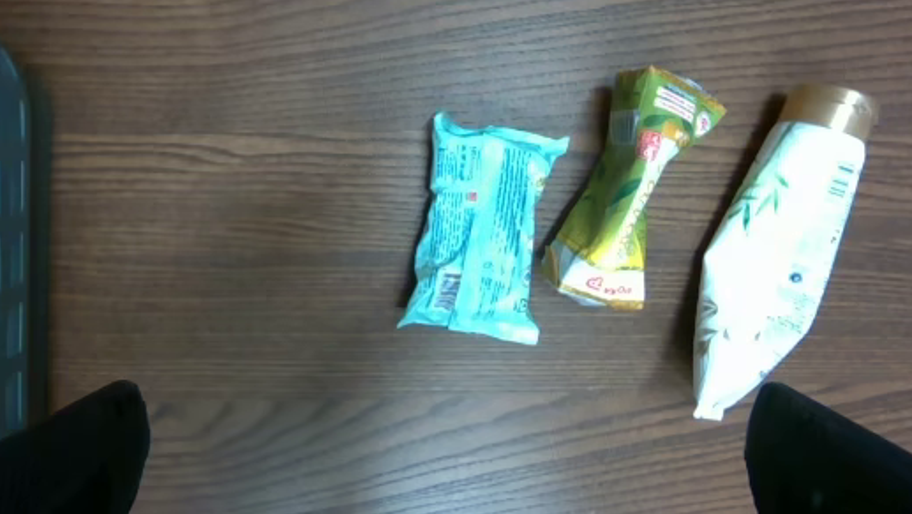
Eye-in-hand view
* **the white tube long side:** 203 mm
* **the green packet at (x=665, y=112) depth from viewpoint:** 295 mm
